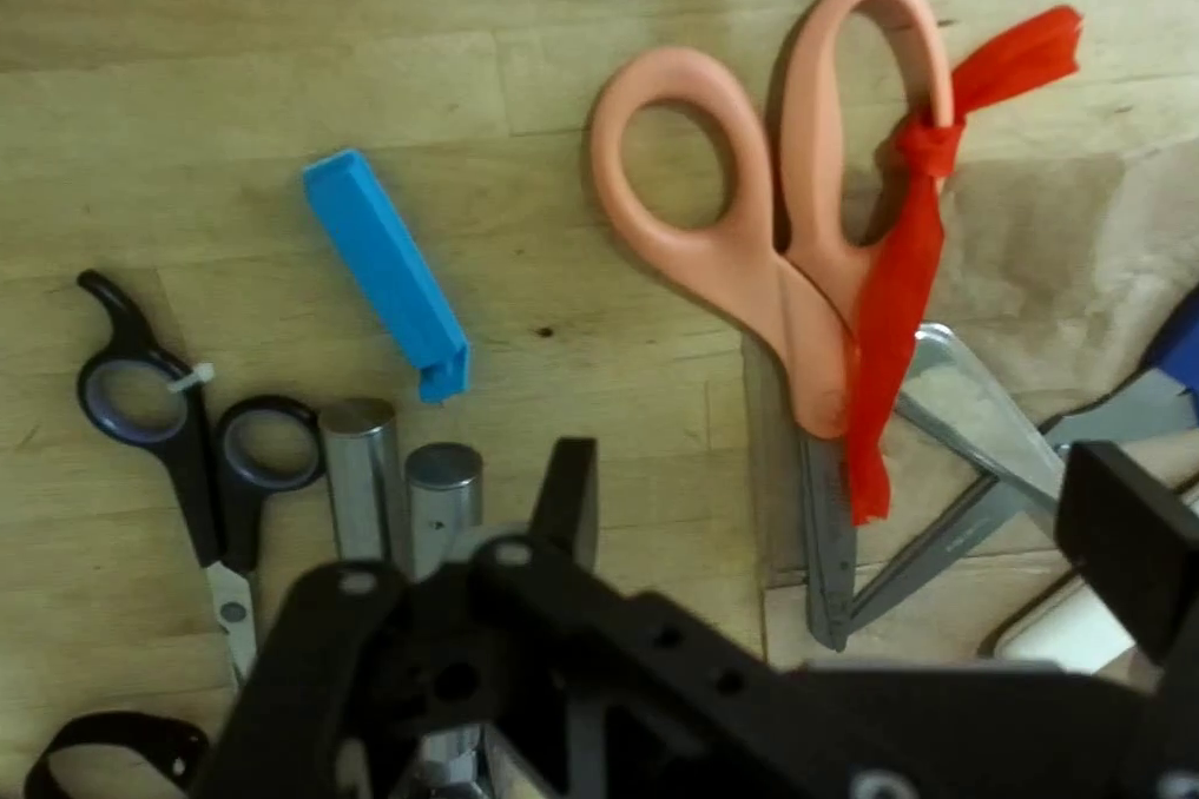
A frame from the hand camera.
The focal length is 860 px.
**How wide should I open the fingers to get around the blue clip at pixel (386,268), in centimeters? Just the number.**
1.7

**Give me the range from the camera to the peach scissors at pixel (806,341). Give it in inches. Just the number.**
8.8

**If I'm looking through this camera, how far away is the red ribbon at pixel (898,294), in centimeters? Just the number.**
21.0

